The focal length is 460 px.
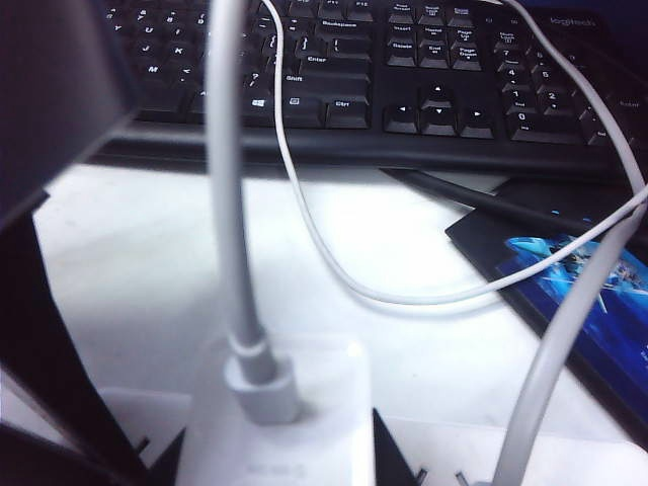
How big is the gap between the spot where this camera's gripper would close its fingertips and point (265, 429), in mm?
17

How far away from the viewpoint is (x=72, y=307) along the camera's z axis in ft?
0.659

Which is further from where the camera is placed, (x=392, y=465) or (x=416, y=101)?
(x=416, y=101)

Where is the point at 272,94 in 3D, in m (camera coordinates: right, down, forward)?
(-0.030, -0.078, 0.245)

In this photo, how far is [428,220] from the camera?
0.773 feet

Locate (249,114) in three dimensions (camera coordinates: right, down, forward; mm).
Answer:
(-41, -65, 237)

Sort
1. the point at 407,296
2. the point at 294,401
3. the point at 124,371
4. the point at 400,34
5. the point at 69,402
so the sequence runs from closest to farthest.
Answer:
the point at 294,401 < the point at 69,402 < the point at 124,371 < the point at 407,296 < the point at 400,34

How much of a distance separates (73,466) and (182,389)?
7.3cm

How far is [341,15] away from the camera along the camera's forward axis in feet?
0.954

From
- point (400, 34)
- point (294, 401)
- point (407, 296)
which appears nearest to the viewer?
point (294, 401)

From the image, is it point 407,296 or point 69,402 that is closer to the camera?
point 69,402

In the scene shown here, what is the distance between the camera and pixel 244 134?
23.5cm

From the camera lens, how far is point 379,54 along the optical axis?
27.1cm

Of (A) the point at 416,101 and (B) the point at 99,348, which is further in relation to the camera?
(A) the point at 416,101

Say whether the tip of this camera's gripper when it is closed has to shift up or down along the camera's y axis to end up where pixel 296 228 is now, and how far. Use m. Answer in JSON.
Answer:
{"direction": "up", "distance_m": 0.044}

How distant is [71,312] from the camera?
200 millimetres

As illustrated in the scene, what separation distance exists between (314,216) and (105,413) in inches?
5.54

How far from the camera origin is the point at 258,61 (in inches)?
10.25

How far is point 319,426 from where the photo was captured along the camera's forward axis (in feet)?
0.261

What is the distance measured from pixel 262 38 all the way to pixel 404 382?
21.0cm

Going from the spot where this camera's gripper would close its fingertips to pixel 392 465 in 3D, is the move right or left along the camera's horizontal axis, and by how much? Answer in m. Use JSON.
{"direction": "right", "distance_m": 0.020}

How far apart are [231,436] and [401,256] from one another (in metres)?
0.154

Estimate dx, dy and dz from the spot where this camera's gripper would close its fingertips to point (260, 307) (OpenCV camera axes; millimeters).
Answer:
(-22, -8, 107)

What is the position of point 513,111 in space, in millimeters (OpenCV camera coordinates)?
(97, -68, 243)

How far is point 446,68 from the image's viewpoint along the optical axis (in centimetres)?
26.4

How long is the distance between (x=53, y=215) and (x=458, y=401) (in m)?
0.209

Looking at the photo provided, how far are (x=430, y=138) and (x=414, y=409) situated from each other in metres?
0.132
